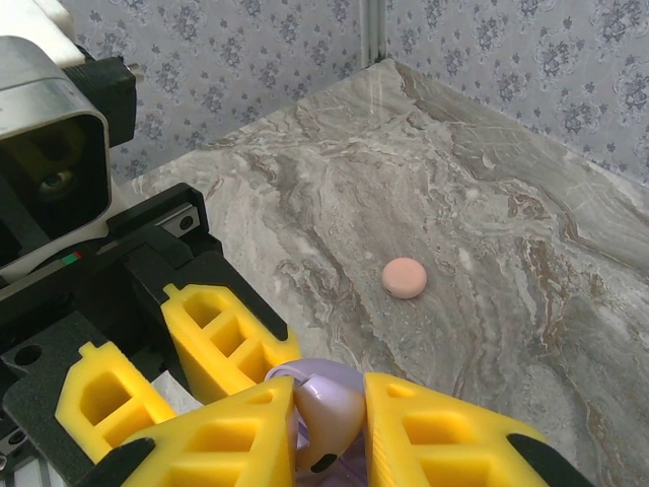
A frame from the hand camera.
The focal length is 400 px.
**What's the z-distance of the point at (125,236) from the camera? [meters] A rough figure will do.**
0.13 meters

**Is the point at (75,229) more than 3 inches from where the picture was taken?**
yes

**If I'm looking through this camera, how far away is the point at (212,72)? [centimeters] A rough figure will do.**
67 centimeters

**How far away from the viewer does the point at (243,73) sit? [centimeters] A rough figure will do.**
71 centimeters

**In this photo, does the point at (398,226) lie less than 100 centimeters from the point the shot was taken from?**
yes

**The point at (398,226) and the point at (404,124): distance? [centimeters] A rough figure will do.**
22 centimeters

